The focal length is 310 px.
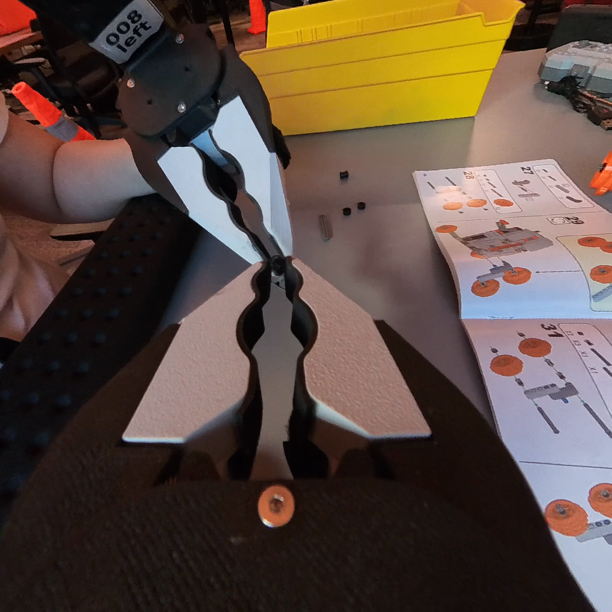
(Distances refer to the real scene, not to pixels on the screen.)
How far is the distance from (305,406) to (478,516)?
36mm

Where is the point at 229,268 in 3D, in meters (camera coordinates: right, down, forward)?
(-0.068, -0.034, 0.267)

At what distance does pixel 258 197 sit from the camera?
17.0 centimetres

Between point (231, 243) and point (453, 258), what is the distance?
154 millimetres

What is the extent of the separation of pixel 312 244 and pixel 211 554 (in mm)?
246

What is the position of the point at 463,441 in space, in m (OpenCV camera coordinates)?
(0.031, 0.027, 0.068)

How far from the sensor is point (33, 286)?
291 millimetres

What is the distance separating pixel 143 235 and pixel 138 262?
0.117ft

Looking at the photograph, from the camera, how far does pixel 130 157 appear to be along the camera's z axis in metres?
0.29

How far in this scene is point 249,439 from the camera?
17.8 cm

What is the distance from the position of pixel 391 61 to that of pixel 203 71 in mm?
254

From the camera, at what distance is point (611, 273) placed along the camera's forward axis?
0.21m

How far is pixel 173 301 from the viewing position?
0.817ft

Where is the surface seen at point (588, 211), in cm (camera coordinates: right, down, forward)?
(21.6, -7.5, 25.7)

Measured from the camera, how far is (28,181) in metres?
0.30

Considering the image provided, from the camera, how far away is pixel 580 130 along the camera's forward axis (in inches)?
13.28

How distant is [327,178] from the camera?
1.104ft

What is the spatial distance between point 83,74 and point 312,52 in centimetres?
235.5
